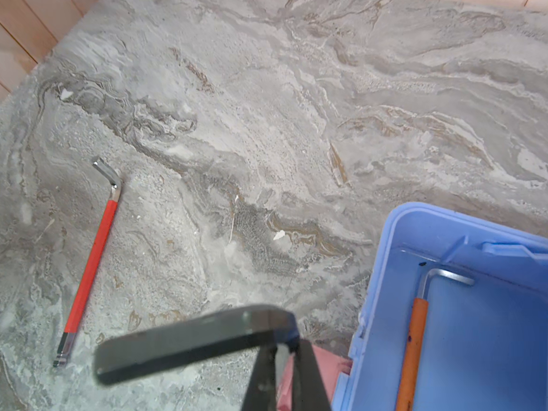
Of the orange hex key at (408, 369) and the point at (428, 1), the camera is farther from the point at (428, 1).
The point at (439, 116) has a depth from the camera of 34 cm.
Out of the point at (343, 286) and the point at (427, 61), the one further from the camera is the point at (427, 61).
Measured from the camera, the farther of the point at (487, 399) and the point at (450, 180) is the point at (450, 180).
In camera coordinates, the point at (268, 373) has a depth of 8 cm.
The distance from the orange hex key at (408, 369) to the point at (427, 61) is 32 cm.
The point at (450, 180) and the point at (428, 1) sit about 27 cm from each other.
